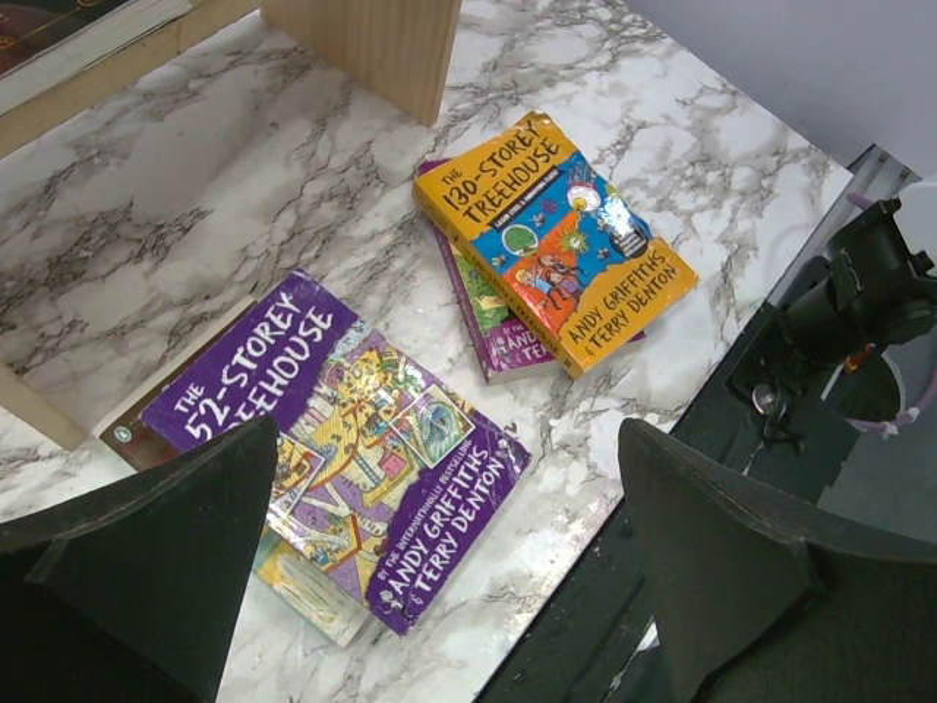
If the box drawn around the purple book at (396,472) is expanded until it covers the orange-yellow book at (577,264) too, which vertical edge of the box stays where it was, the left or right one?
left
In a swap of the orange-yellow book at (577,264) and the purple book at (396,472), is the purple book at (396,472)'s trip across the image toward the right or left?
right
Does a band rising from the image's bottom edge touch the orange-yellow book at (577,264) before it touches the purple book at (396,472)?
no
